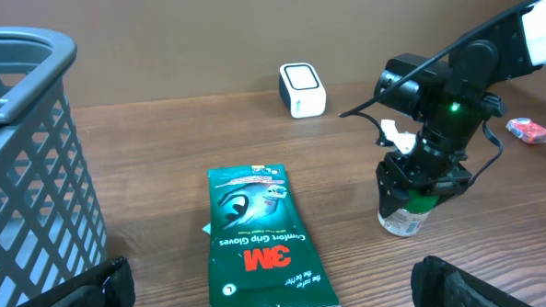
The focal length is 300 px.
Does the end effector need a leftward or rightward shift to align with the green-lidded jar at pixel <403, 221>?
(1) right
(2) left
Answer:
1
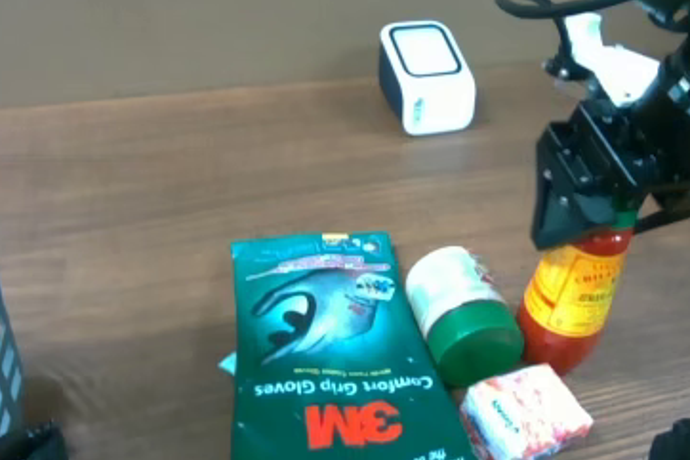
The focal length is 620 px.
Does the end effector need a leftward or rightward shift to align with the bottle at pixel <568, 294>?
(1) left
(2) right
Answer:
2
